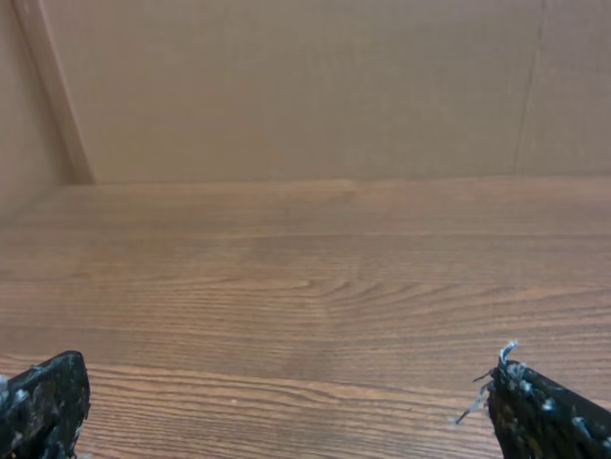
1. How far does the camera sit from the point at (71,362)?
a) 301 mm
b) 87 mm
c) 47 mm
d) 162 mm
b) 87 mm
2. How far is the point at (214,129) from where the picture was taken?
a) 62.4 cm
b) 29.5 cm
a) 62.4 cm
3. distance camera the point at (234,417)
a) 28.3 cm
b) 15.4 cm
a) 28.3 cm
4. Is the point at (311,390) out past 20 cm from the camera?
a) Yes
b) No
a) Yes
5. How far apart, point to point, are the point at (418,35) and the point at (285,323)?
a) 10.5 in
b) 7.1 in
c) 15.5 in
c) 15.5 in
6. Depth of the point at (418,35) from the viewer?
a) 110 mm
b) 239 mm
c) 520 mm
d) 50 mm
c) 520 mm
